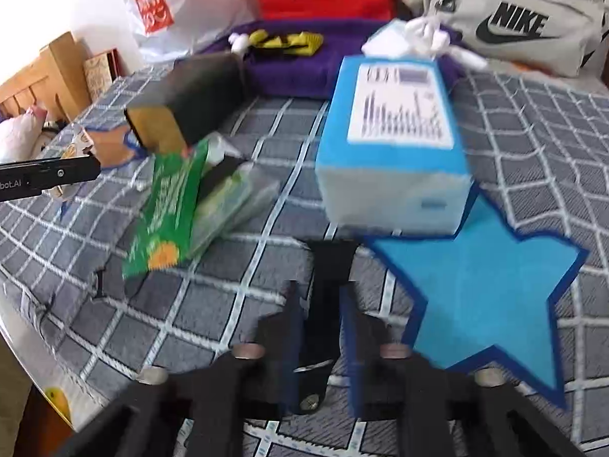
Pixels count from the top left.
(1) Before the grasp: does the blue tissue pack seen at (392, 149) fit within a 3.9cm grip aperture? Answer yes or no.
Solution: No
